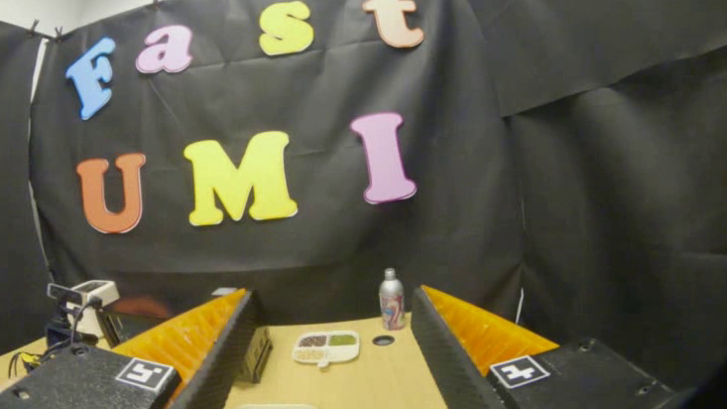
In this picture, how far from the camera is the bottle near column 392, row 299?
Answer:
~76.0 cm
Estimate how far from the lens the surface at column 323, row 99 is.
Answer:
~90.7 cm
Guess how far the surface at column 468, row 61 is from the lens.
Answer:
~93.3 cm
